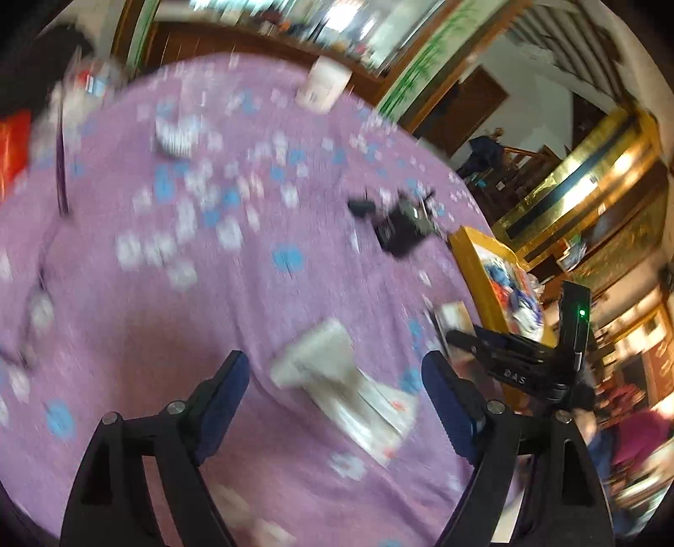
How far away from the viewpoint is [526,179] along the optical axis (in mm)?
2690

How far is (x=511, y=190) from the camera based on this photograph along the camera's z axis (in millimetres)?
2832

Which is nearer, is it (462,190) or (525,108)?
(462,190)

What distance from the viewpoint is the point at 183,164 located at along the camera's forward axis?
8.40 inches

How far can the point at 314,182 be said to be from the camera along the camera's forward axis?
304 mm

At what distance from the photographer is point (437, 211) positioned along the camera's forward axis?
47.0 centimetres

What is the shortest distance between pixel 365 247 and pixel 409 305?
0.265ft

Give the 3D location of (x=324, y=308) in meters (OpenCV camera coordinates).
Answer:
(-0.009, 0.021, 0.215)

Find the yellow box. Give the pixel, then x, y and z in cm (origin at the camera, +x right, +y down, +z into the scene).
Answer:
(476,269), at (22.0, -2.1, 36.2)

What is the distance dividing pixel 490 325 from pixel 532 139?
5558 mm

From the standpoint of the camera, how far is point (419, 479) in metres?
0.162

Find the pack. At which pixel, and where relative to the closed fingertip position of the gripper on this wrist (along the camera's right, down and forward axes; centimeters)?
(453, 316), offset (13.5, 0.3, 14.2)

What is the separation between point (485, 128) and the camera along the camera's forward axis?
12.584 feet

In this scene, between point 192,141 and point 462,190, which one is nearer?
point 192,141

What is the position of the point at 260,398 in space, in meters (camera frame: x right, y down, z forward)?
(-0.049, 0.074, 0.150)

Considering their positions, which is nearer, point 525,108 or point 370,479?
point 370,479

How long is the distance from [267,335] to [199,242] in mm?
93

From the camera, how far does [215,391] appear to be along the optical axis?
0.257 feet

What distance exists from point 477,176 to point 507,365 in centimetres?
363.2
